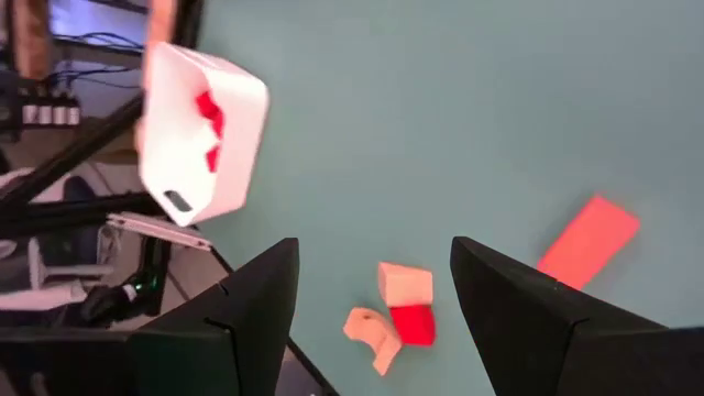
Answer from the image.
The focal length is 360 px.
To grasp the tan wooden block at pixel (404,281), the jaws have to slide right.
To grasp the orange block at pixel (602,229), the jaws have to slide right.
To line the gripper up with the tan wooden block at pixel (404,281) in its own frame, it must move 13 cm down.
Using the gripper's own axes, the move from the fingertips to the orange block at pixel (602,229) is 15 cm right, 4 cm down and 11 cm forward.
